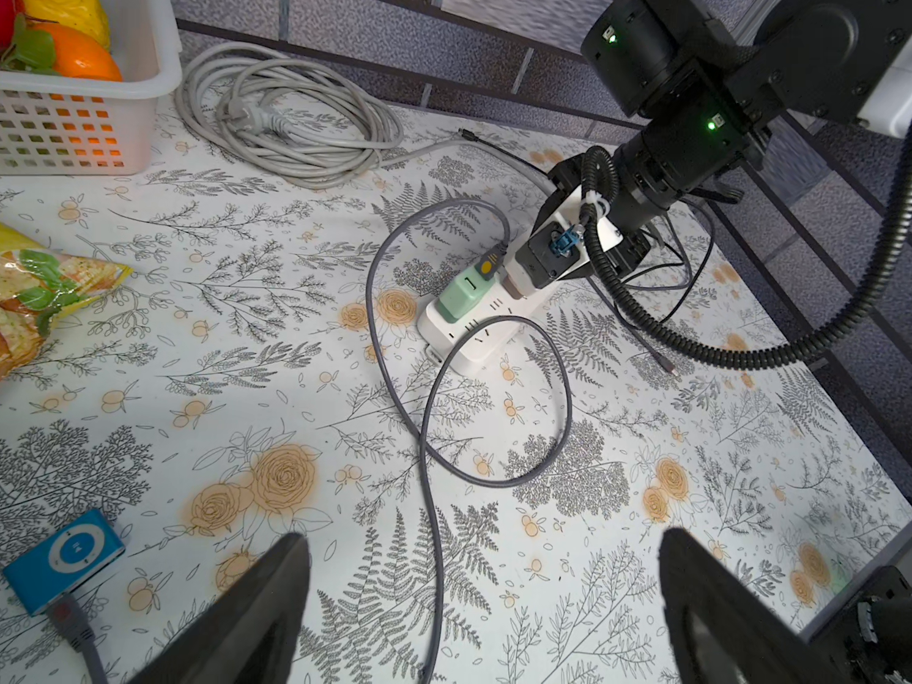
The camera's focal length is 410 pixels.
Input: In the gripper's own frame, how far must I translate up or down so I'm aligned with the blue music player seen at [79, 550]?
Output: Down by 119 millimetres.
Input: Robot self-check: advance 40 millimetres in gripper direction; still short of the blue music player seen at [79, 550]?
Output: Yes.
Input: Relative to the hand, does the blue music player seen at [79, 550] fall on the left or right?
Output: Left.
